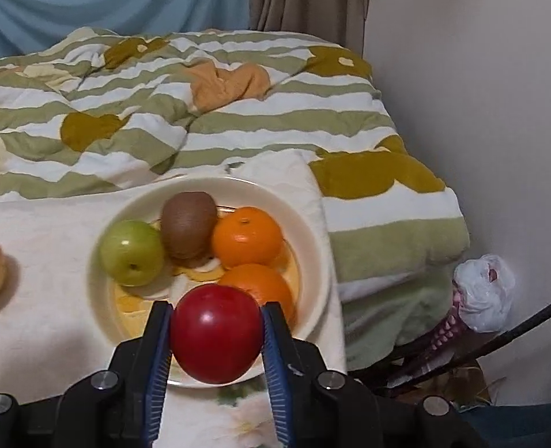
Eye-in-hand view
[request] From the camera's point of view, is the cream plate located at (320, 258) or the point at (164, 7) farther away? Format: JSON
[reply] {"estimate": "point at (164, 7)"}
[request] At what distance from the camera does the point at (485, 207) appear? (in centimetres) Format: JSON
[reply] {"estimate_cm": 69.4}
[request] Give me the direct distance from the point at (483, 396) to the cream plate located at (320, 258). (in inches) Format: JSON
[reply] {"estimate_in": 25.6}
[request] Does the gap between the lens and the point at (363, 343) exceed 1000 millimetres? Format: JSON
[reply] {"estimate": false}
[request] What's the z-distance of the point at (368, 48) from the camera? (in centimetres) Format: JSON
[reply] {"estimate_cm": 118.0}
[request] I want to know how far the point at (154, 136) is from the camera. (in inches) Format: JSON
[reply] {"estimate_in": 25.7}
